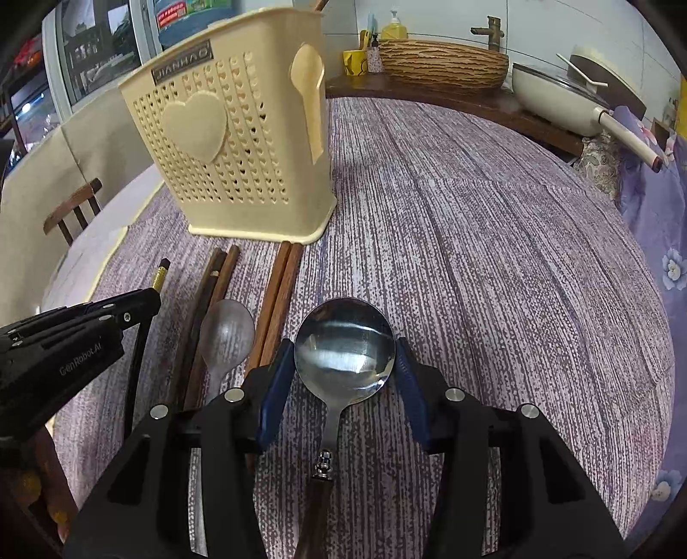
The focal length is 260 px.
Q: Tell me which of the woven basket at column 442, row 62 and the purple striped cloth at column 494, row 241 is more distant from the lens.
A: The woven basket.
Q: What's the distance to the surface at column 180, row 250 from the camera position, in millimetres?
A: 198 mm.
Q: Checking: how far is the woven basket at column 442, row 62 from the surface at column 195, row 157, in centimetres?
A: 60.6 cm.
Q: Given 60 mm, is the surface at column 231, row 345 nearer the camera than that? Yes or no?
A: No.
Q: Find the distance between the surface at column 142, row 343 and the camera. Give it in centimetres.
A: 12.5 cm.
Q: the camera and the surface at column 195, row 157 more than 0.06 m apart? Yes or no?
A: Yes.
